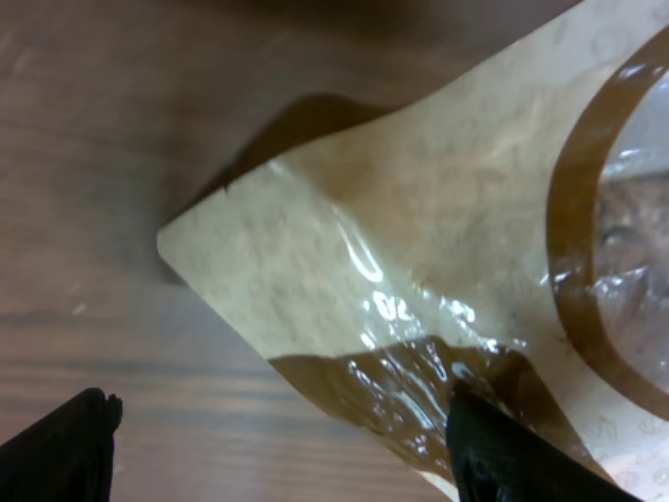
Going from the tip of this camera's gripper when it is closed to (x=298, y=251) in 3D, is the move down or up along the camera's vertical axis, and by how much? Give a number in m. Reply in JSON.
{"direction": "up", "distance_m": 0.034}

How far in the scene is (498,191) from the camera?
91 millimetres

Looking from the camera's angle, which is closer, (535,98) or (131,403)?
(535,98)

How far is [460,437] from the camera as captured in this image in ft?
0.300

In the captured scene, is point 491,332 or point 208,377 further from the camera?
point 208,377

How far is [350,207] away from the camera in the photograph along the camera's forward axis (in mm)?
91

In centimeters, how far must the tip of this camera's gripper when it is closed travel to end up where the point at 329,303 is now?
2.5

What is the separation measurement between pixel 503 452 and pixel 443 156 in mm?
53

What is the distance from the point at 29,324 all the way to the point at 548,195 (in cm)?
13.4

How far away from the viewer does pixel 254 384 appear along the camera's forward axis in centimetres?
13.3

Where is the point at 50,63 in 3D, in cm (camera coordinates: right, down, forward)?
(-5.3, -3.5, 8.0)

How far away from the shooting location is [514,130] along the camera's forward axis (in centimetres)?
8.7

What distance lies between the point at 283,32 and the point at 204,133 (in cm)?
2.5

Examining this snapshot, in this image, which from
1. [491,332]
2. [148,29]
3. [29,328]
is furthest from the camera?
[29,328]

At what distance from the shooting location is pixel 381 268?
9.4 cm

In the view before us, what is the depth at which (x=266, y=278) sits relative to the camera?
103 mm

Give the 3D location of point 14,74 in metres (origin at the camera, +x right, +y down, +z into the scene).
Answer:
(-0.061, -0.034, 0.081)

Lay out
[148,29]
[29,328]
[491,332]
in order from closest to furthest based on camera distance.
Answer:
1. [148,29]
2. [491,332]
3. [29,328]

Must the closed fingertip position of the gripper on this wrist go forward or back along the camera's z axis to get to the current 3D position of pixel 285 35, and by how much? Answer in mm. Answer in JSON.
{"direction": "back", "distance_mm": 17}

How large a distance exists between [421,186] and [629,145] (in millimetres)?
37

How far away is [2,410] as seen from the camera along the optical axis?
14.5 cm

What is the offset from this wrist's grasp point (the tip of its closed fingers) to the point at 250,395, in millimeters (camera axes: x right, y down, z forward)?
(-16, 9, 41)

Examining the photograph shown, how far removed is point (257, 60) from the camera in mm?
80

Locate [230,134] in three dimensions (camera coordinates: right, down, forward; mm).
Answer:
(-21, -23, 88)

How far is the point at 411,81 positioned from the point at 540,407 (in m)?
0.075

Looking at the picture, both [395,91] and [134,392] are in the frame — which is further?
[134,392]

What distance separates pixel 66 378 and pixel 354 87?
123mm
